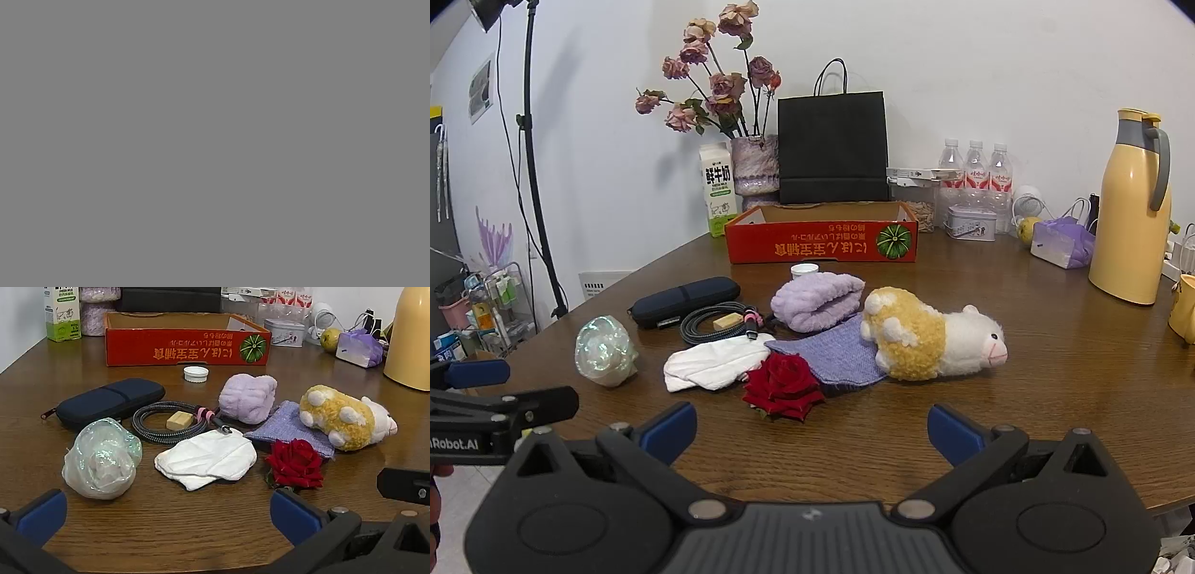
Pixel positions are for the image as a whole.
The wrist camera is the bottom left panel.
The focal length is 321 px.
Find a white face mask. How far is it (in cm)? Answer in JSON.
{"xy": [208, 458], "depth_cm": 30.4}
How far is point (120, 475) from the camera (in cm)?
23.9
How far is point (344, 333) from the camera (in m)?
0.72
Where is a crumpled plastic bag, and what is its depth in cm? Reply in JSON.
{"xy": [102, 458], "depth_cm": 23.4}
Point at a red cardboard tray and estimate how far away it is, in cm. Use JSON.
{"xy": [188, 348], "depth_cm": 59.0}
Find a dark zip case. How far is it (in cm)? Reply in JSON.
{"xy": [109, 401], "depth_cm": 37.5}
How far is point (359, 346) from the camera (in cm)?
69.4
